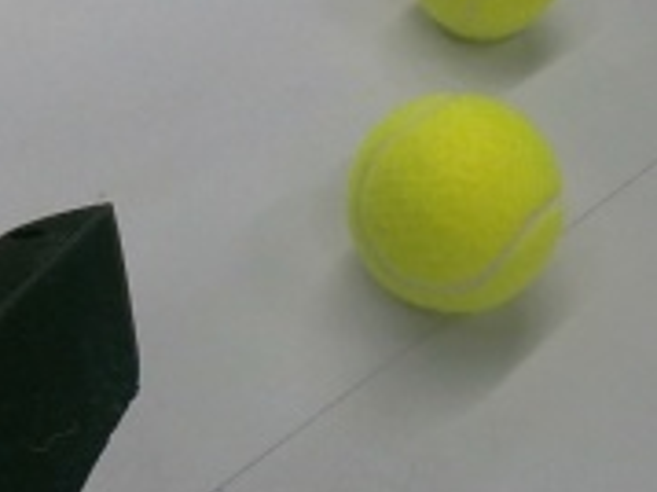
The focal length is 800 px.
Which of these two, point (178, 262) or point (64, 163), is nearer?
point (178, 262)

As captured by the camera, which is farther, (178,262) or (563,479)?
(178,262)

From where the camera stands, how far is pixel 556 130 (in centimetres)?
31.9

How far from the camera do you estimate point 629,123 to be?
323 millimetres

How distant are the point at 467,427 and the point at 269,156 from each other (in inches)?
5.11

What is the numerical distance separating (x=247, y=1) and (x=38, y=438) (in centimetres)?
31.4

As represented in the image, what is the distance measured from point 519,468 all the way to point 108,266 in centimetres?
16.4

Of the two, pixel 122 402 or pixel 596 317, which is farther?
pixel 596 317

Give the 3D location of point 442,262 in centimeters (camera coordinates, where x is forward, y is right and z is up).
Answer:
(22.0, 3.2, -0.5)

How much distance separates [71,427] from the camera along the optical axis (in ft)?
0.284

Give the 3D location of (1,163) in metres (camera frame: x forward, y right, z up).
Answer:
(0.301, -0.115, 0.028)

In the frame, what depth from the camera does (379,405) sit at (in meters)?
0.238

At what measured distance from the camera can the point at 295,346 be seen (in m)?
0.251

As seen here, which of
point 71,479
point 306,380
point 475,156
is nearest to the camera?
point 71,479

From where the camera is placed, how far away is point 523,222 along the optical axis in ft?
0.722

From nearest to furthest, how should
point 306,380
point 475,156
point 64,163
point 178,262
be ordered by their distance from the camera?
point 475,156 → point 306,380 → point 178,262 → point 64,163

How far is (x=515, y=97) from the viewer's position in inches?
13.03

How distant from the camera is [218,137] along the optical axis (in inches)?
12.28

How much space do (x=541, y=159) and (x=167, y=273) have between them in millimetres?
126

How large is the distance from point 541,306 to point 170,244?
127mm

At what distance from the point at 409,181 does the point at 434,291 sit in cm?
3.3

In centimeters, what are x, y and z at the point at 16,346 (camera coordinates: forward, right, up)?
(7.7, -2.9, -1.0)

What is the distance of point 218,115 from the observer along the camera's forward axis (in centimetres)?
31.9
